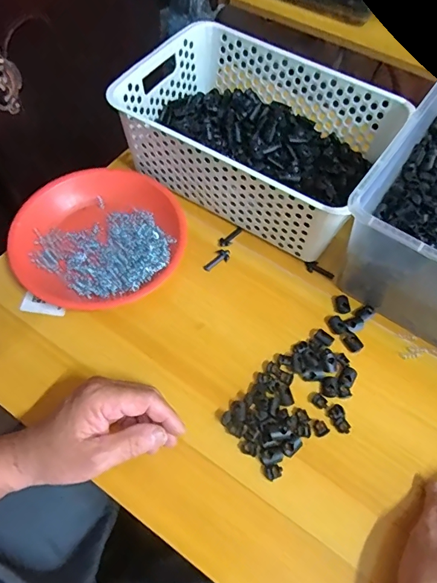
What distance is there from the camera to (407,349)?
46.2 centimetres

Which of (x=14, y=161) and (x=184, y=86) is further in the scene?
(x=14, y=161)

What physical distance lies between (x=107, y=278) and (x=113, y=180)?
0.133 metres

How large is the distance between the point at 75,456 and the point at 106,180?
32.9 centimetres

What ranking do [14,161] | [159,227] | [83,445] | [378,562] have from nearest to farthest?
[83,445], [378,562], [159,227], [14,161]

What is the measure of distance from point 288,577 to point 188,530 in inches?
3.61

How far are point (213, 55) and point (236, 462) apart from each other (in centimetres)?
51.6

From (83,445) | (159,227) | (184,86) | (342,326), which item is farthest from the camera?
(184,86)

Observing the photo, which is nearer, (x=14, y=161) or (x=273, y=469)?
(x=273, y=469)

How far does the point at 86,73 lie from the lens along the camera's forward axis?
2.197 ft

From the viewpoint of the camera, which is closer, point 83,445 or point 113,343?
point 83,445

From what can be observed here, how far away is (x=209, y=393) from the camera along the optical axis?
0.433 meters

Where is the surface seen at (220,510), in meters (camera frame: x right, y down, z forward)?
(0.002, 0.195, 0.383)

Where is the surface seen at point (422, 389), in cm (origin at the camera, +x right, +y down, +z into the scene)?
(21.0, 10.1, 44.3)

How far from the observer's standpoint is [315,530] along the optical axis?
0.373 m

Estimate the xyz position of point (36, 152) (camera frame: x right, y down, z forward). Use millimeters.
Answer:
(-293, -223, 694)

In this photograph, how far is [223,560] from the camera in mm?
366

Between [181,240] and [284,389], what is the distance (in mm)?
197

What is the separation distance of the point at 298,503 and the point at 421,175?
1.291ft

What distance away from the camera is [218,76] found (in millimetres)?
609

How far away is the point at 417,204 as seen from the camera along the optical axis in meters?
0.490

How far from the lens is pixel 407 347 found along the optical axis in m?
0.464

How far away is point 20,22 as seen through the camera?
1.762 ft
